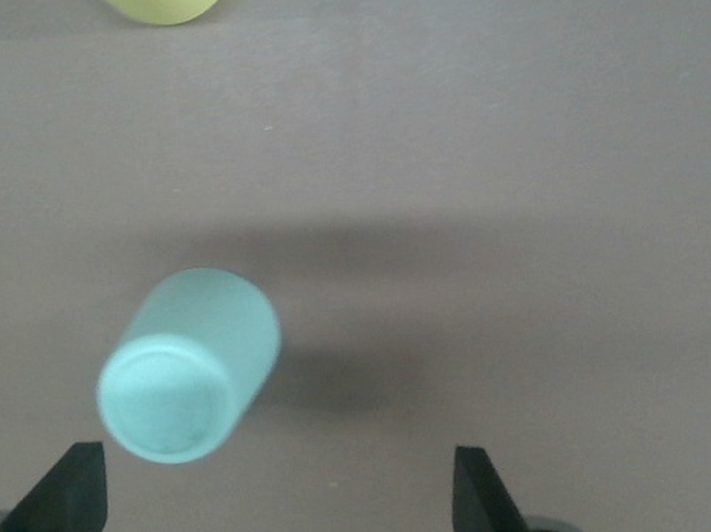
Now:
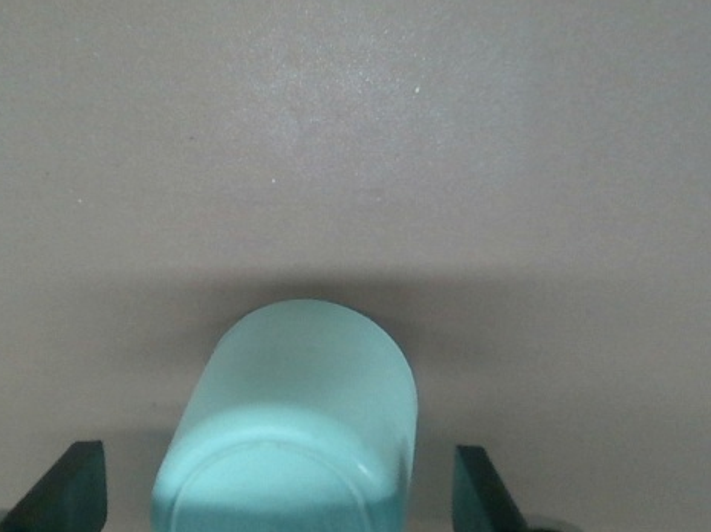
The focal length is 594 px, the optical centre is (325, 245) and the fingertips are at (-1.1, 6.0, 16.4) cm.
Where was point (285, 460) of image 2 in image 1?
[169, 363]
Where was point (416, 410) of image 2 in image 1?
[279, 333]
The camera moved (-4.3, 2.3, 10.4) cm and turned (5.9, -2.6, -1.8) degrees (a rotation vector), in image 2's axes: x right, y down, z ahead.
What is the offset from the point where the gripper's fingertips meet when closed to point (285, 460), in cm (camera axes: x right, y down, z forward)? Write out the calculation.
Same point in image 1: (169, 363)
Lens distortion: small
With the camera's turn undone = (169, 363) rotated by (-5.9, 2.6, 1.8) degrees = (189, 422)
Parallax in x = 189 − 285 = -96 px
Pixels from centre = 189 − 325 = -136 px
Depth = (focal length × move right − pixels from centre × move ahead) ÷ parallax = (594 × (-4.3) − (-136) × 10.4) ÷ (-96) = (-2554.2 − (-1414.4)) ÷ (-96) = -1139.8 ÷ (-96) = 11.9 cm
Right of the camera = (x − centre x) × depth ÷ focal length = (285 − 325) × 11.9 ÷ 594 = -0.8 cm
Down from the camera = (y − centre y) × depth ÷ focal length = (460 − 245) × 11.9 ÷ 594 = 4.3 cm
From the fingertips = (right, down, depth) − fingertips = (-0.8, 4.3, 11.9) − (-1.1, 6.0, 16.4) = (0.3, -1.7, -4.5) cm
If I closed now, would that point be between the fingertips? no
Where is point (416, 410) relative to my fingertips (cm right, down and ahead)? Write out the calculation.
Same point in image 1: (279, 333)
Lens distortion: small
With the camera's turn undone = (279, 333) rotated by (-5.9, 2.6, 1.8) degrees = (302, 395)
Parallax in x = 302 − 416 = -114 px
Pixels from centre = 302 − 325 = -23 px
Depth = (focal length × move right − pixels from centre × move ahead) ÷ parallax = (594 × (-4.3) − (-23) × 10.4) ÷ (-114) = (-2554.2 − (-239.2)) ÷ (-114) = -2315 ÷ (-114) = 20.3 cm
Right of the camera = (x − centre x) × depth ÷ focal length = (416 − 325) × 20.3 ÷ 594 = 3.1 cm
Down from the camera = (y − centre y) × depth ÷ focal length = (410 − 245) × 20.3 ÷ 594 = 5.6 cm
From the fingertips = (right, down, depth) − fingertips = (3.1, 5.6, 20.3) − (-1.1, 6.0, 16.4) = (4.2, -0.4, 3.9) cm
If I closed now, would that point be between the fingertips? no
